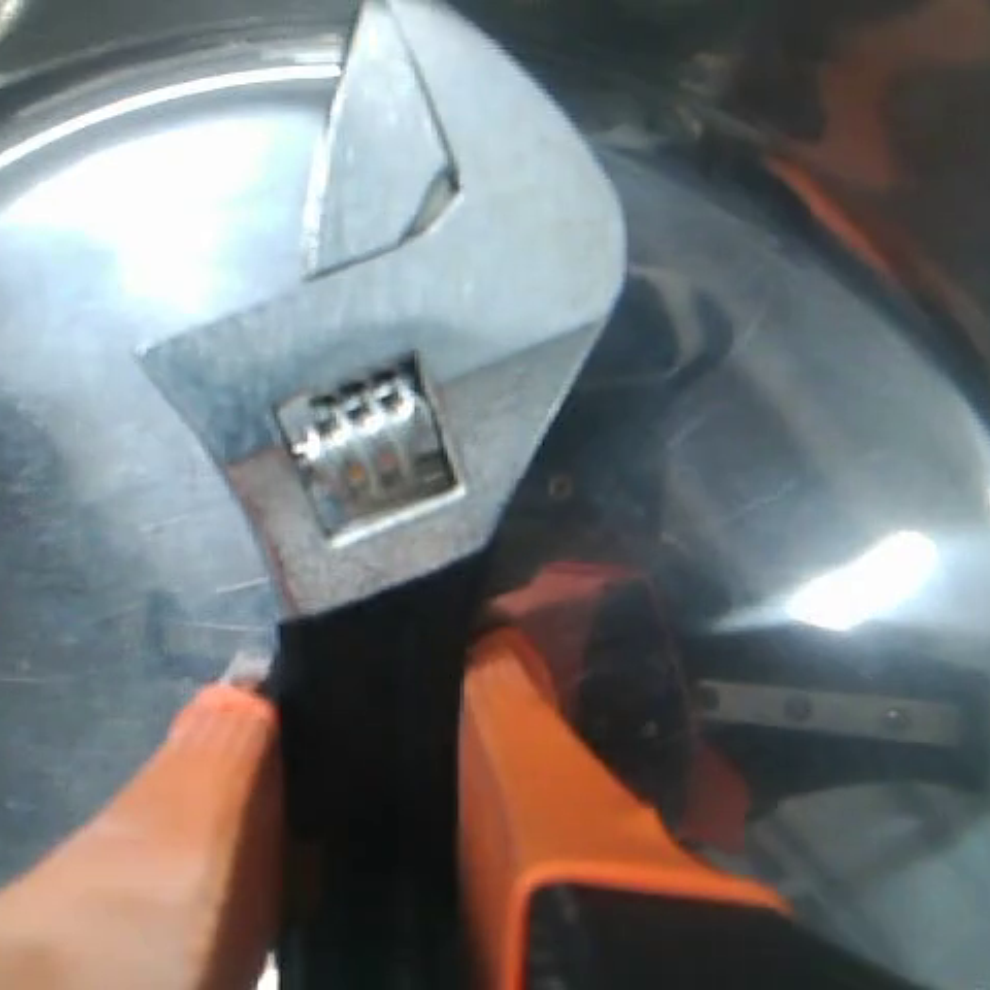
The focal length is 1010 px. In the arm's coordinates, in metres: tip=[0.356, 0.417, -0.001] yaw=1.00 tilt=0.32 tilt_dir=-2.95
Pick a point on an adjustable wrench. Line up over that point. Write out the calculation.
Adjustable wrench: pixel (382, 413)
Spot straight below the gripper: (374, 722)
Offset right in the image ≈ 0.003 m
Offset up in the image ≈ 0.038 m
Image right, in the arm's axes = (cos(yaw), sin(yaw)) = (cos(1.00), sin(1.00)) = (0.540, 0.841)
Image up, in the arm's axes = (-sin(yaw), cos(yaw)) = (-0.841, 0.540)
Move = offset right × image right + offset up × image up = 0.003 × (0.540, 0.841) + 0.038 × (-0.841, 0.540) = (-0.030, 0.023) m
New position = tip + move = (0.356, 0.417) + (-0.030, 0.023) = (0.326, 0.440) m
Distance to move = √((-0.030)² + 0.023²) = 0.038 m
Lined up before the move (within 0.02 m)? 0.038 ≥ 0.02, so no
